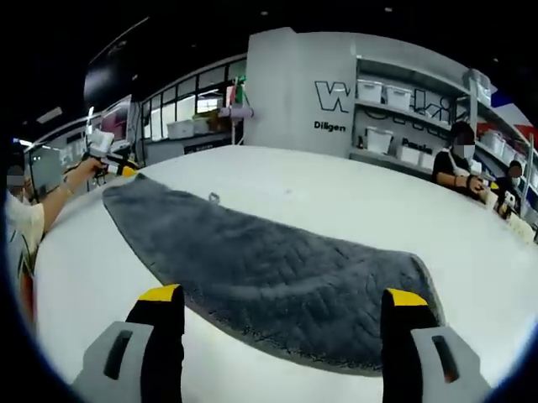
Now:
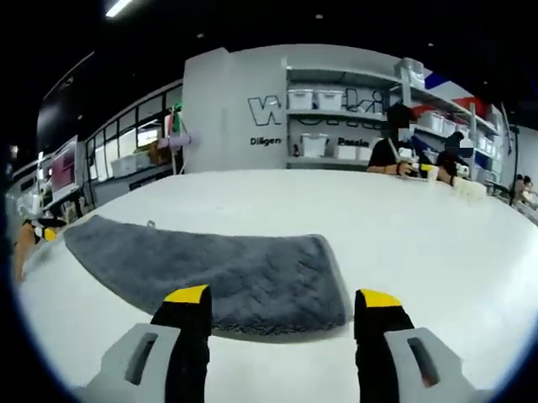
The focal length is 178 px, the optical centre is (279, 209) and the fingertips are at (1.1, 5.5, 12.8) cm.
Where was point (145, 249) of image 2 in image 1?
[211, 234]
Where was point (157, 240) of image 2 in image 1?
[227, 224]
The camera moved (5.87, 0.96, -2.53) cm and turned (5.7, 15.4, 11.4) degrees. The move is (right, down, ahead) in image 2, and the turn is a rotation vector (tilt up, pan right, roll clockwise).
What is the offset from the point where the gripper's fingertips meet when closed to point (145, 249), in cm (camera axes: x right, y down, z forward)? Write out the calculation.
Same point in image 1: (211, 234)
Lens distortion: too large to triangulate
Depth by eye ~ 22.5 cm
Right of the camera ~ -22.1 cm
Down from the camera ~ 6.6 cm
Offset = (right, down, depth) - fingertips = (-22.1, 6.6, 22.5) - (1.1, 5.5, 12.8) = (-23.2, 1.1, 9.7) cm
Between the fingers? no
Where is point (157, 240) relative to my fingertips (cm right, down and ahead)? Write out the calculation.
Same point in image 1: (227, 224)
Lens distortion: too large to triangulate
Depth by eye ~ 25.0 cm
Right of the camera ~ -20.9 cm
Down from the camera ~ 5.3 cm
Offset = (right, down, depth) - fingertips = (-20.9, 5.3, 25.0) - (1.1, 5.5, 12.8) = (-22.0, -0.2, 12.2) cm
Between the fingers? no
